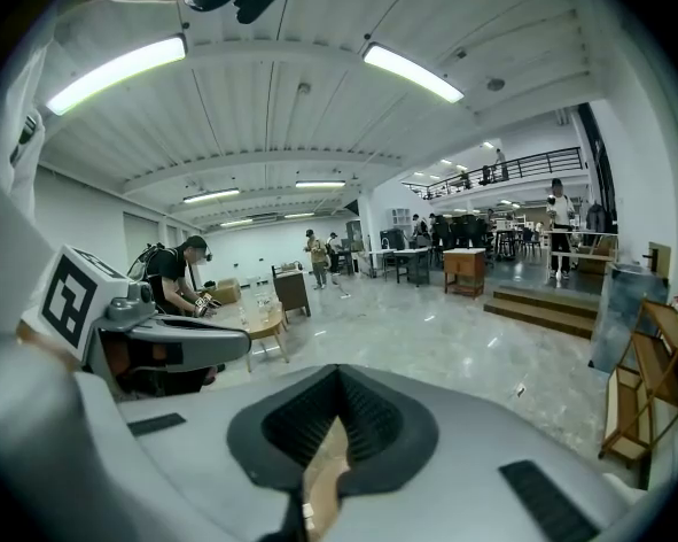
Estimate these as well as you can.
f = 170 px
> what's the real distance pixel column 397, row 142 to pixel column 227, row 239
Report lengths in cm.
roughly 494.5 cm
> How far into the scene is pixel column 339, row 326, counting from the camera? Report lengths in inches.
roughly 89.5 in
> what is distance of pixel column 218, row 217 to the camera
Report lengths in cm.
roughly 444.5 cm
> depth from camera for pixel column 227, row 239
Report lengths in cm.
roughly 460.9 cm
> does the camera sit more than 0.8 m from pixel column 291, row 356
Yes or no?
yes
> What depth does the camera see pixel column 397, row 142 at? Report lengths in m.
roughly 2.706 m
